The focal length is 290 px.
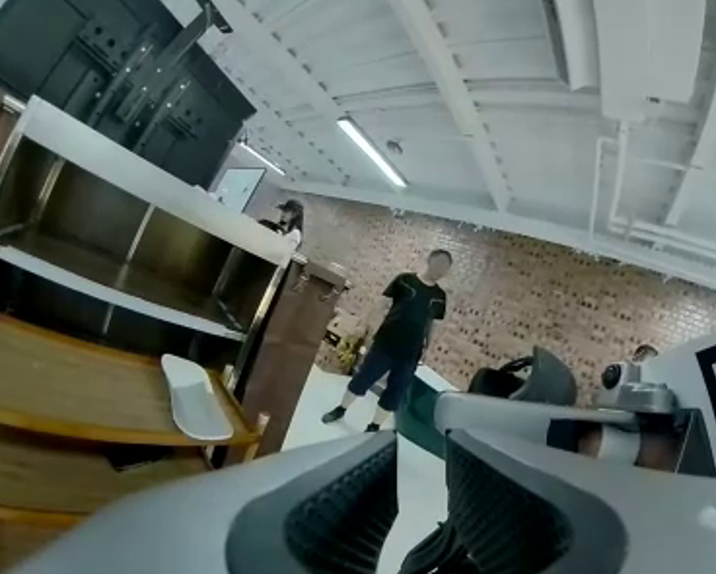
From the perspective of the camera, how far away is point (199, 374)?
0.687 metres

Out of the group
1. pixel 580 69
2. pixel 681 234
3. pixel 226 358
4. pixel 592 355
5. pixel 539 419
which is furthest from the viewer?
pixel 592 355

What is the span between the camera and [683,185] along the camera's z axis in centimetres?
129.6

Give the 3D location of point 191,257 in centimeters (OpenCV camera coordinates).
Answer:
(-64.5, -11.1, 110.7)

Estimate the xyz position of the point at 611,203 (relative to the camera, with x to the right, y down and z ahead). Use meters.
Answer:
(2.165, -0.763, 1.911)

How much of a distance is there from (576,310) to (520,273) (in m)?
0.782

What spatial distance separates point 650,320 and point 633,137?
1828 mm

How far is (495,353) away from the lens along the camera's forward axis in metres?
2.920

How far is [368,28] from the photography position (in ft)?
6.585

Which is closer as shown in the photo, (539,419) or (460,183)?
(539,419)

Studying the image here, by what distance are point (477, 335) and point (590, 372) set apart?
128.6 cm

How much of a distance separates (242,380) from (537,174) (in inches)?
125.23

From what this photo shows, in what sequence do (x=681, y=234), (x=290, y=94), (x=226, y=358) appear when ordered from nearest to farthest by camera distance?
(x=226, y=358)
(x=681, y=234)
(x=290, y=94)

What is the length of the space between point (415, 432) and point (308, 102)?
4.200 m

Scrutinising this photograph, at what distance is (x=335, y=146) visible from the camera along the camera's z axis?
4.625 meters

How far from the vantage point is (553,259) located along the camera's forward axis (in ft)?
9.397

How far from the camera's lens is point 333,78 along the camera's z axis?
291.6 cm

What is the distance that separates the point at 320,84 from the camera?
3.156 metres

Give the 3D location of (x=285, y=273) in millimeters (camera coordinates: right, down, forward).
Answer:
(-222, -41, 907)

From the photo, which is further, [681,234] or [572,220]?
[572,220]

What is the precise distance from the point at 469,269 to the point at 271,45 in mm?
3465

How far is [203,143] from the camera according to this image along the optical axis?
1.323m

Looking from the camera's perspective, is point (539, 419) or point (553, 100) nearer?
point (539, 419)
